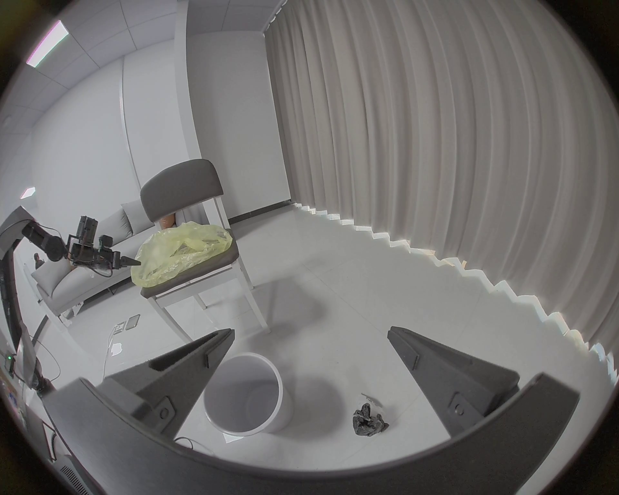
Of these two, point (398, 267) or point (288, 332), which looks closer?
point (288, 332)

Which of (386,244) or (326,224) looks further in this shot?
(326,224)

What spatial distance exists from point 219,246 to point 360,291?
0.72 meters

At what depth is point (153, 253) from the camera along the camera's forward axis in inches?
17.84

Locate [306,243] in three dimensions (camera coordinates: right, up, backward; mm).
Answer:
(-16, 40, -1460)

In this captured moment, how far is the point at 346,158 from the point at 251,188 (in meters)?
1.45

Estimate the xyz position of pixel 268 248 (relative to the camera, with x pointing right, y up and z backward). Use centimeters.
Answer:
(-35.7, -0.8, -147.5)

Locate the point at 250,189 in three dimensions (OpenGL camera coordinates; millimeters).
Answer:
(-822, 837, -2256)

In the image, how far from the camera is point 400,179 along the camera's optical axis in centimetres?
97.9

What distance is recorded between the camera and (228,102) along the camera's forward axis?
64.37 inches

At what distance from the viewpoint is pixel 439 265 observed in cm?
90.3

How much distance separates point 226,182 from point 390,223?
2.06 meters

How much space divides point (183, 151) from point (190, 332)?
1.95 m

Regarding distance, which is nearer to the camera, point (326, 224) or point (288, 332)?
point (288, 332)

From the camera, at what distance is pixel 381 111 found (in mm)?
891

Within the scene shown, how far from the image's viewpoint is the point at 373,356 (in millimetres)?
550

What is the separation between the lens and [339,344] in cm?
62.8

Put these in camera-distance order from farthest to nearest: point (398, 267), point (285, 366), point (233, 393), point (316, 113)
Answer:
point (316, 113), point (398, 267), point (285, 366), point (233, 393)

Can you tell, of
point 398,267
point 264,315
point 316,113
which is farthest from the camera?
point 316,113

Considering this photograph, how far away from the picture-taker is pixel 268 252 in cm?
140.7

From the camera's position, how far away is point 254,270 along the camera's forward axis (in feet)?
3.97

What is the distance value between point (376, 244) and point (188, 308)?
56.93 inches

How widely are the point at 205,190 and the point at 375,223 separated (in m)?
1.22
